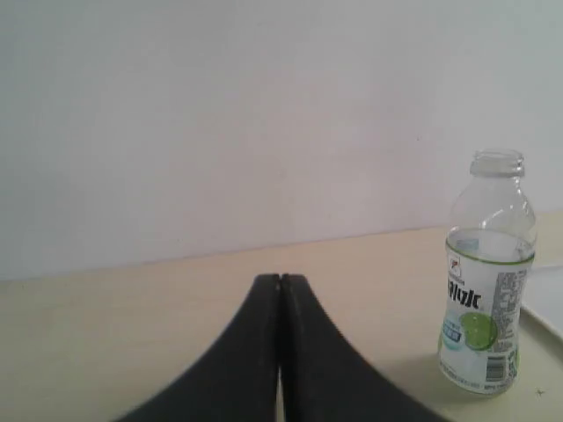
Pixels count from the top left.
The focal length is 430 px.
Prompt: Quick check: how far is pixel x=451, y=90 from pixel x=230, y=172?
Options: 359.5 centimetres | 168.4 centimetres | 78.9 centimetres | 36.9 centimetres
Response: 36.9 centimetres

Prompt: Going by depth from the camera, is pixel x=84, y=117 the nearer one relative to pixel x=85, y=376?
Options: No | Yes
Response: No

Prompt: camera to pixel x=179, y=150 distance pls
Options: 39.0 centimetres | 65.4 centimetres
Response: 65.4 centimetres

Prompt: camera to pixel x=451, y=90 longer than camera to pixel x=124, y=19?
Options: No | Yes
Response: Yes

